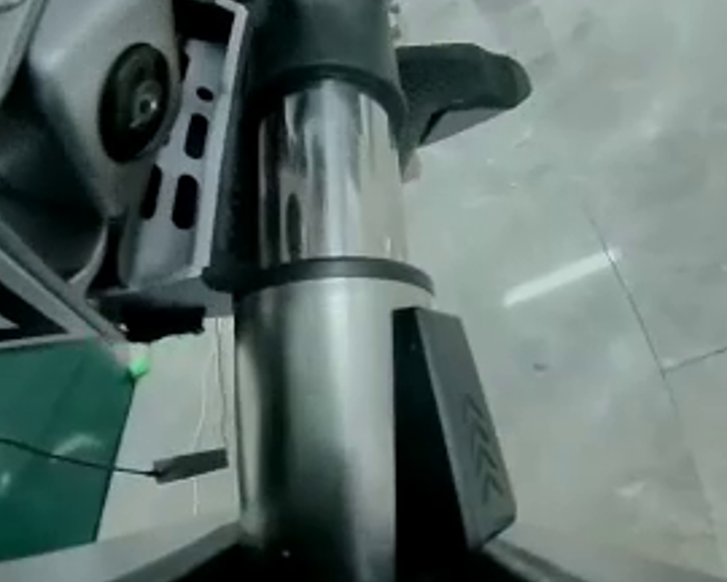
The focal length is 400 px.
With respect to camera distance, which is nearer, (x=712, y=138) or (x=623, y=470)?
(x=623, y=470)

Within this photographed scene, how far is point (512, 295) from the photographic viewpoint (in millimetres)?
533

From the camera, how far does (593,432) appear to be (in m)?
0.37

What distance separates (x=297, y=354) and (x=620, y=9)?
1.14 meters

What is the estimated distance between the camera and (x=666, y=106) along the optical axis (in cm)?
53.7

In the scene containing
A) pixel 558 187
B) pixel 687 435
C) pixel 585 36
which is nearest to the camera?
pixel 687 435

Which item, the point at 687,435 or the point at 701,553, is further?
the point at 687,435

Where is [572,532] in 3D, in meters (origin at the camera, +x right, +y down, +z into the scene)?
(0.200, 0.227, 0.328)

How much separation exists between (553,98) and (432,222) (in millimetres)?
356

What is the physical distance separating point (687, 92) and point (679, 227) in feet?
0.95

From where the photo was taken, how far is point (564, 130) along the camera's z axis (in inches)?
25.77

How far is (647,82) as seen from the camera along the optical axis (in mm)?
590

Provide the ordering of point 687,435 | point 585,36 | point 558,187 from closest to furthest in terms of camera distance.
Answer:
point 687,435, point 558,187, point 585,36

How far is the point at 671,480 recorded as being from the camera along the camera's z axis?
0.30 meters

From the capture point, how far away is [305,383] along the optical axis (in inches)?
3.80

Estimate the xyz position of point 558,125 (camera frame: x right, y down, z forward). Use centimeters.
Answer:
(35.2, -30.1, 67.4)

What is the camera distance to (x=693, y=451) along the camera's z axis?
11.81 inches

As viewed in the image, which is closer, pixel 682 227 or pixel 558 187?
pixel 682 227

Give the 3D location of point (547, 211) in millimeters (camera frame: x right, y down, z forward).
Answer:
(275, -120, 577)

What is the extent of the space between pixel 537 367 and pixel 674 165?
347 mm

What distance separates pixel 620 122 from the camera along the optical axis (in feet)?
1.91

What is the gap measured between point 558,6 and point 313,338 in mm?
1302

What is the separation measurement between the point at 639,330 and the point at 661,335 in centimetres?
2.4
